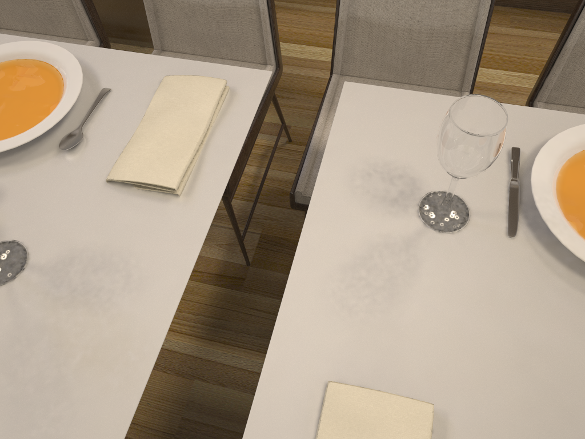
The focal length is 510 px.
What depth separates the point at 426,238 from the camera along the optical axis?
0.81 metres

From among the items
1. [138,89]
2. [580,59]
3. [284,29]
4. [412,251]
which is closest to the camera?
[412,251]

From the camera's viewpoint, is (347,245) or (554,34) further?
(554,34)

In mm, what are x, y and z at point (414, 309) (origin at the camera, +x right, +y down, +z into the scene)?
(179, 164, 744)

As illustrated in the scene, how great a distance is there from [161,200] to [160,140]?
4.9 inches

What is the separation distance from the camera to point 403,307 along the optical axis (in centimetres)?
75

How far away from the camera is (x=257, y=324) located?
153 cm

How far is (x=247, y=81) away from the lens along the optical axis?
1.04 metres

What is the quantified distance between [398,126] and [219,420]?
37.4 inches

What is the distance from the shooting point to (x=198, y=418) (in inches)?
54.8

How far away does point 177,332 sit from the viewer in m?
1.53

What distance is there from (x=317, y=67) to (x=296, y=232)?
82 cm

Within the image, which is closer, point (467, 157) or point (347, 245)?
point (467, 157)

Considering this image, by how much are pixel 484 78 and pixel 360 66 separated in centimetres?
88

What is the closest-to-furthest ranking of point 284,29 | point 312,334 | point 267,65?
point 312,334 < point 267,65 < point 284,29

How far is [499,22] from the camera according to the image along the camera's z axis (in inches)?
89.3

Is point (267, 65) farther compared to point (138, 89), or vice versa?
point (267, 65)

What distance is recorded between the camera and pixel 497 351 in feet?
2.31

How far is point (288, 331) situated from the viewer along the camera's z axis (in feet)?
2.41

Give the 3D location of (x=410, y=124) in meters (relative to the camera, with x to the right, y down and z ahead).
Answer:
(0.22, -0.14, 0.95)

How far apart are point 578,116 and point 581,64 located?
16.5 inches

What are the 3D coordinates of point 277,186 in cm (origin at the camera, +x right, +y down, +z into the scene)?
(-5, -4, 182)

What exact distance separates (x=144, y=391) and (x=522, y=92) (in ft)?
5.75
